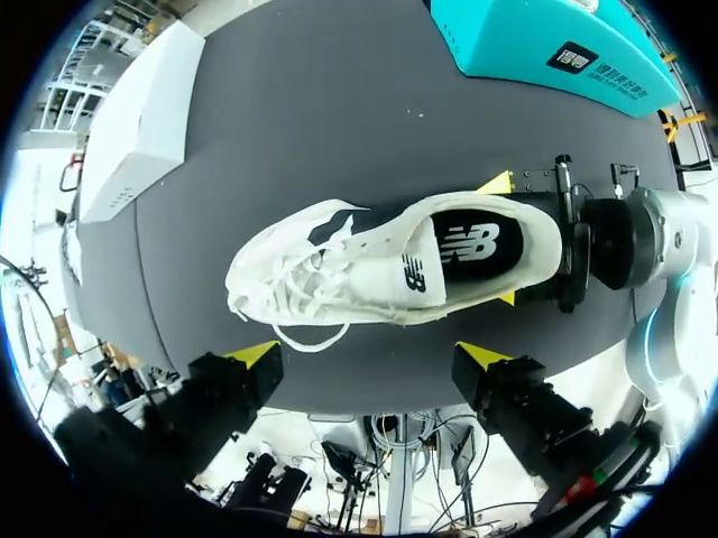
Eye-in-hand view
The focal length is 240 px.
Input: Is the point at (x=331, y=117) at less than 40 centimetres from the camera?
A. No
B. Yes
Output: B
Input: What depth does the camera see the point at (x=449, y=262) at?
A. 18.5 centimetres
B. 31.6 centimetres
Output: A
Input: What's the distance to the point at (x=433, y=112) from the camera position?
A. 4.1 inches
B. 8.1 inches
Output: B
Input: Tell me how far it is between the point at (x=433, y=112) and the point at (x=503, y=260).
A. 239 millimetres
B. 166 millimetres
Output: B
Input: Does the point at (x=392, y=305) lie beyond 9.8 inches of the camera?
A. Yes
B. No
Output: B
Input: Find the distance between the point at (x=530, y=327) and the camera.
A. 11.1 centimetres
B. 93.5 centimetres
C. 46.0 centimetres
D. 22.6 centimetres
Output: D
